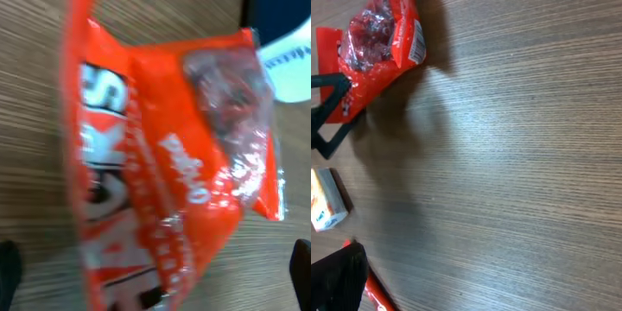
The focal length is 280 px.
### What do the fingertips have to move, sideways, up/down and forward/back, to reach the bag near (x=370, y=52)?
5.2in left; 1.9in up; 8.7in forward.

